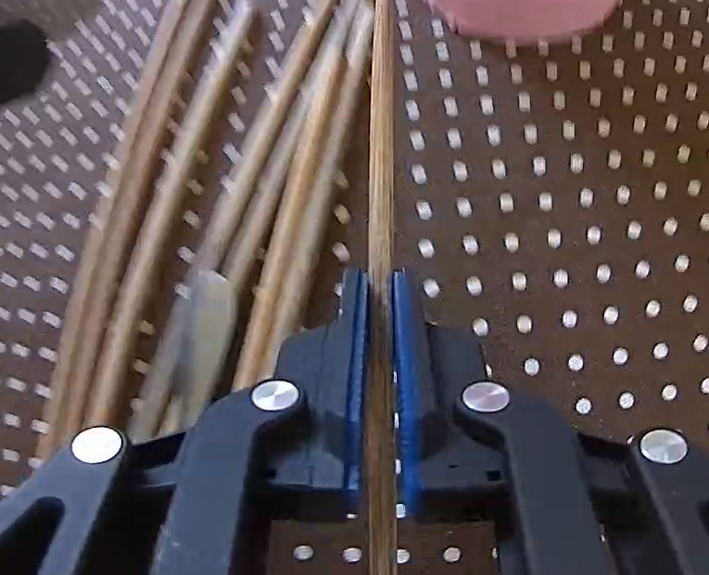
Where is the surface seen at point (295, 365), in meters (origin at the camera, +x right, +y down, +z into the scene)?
(-0.010, 0.013, 0.094)

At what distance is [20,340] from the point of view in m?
0.165

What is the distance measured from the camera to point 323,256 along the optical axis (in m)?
0.158

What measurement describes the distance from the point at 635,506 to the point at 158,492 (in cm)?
6.2

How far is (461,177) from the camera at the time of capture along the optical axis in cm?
16.2

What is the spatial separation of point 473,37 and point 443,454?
0.147 meters

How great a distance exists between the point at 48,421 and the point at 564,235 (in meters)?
0.160

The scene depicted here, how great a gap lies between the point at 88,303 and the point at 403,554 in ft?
0.376

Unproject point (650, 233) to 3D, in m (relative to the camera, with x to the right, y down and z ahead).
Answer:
(0.082, -0.011, 0.143)

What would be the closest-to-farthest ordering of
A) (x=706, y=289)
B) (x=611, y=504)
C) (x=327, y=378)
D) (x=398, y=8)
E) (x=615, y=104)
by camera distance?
1. (x=611, y=504)
2. (x=327, y=378)
3. (x=706, y=289)
4. (x=615, y=104)
5. (x=398, y=8)

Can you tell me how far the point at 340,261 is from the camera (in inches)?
6.19

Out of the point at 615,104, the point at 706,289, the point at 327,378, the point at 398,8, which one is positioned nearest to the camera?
the point at 327,378

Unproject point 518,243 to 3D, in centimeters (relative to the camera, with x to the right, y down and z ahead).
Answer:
(4.4, -1.1, 15.1)

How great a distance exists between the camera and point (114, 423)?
15.0 centimetres

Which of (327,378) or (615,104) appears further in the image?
(615,104)

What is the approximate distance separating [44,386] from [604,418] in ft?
0.519

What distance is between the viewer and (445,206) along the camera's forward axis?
0.157 metres

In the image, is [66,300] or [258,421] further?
[66,300]

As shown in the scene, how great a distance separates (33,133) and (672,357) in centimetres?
23.1

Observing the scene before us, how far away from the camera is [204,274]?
15.7 centimetres

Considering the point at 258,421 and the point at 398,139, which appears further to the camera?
the point at 398,139

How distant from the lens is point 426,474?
0.247 feet

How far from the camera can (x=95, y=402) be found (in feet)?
0.498
